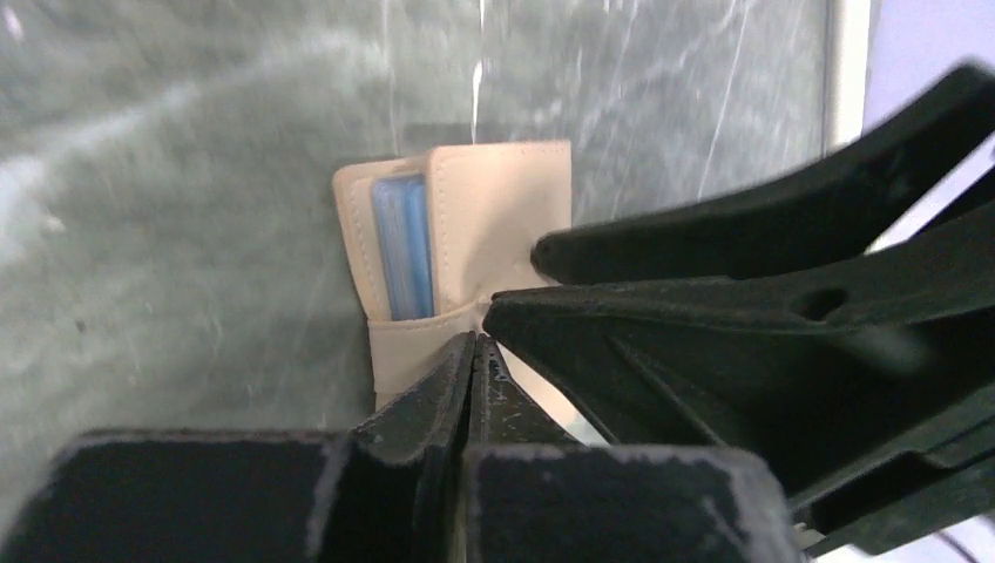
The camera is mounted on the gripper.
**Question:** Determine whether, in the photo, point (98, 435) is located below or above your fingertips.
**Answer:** In the photo, point (98, 435) is below the fingertips.

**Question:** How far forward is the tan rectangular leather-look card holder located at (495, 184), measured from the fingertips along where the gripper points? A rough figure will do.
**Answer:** Something like 0.04 m.

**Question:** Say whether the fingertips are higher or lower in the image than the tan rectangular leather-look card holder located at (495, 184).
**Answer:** The fingertips are lower in the image.

